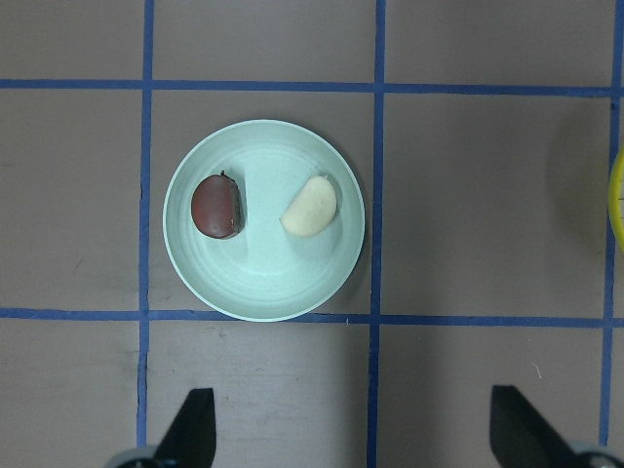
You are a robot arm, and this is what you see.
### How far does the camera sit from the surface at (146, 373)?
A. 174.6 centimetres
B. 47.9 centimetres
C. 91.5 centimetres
B

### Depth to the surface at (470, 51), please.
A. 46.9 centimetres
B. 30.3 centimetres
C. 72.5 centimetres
A

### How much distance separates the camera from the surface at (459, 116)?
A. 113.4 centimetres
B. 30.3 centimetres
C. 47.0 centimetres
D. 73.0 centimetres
C

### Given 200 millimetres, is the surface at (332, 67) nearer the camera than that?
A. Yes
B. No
B

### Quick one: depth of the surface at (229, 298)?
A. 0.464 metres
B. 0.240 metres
A

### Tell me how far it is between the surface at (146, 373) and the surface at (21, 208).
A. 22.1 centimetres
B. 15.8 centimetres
A

